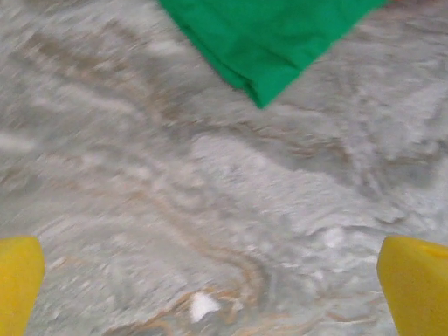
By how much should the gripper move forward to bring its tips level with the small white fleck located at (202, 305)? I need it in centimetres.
approx. 9.4 cm

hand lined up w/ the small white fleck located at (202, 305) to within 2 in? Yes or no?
no

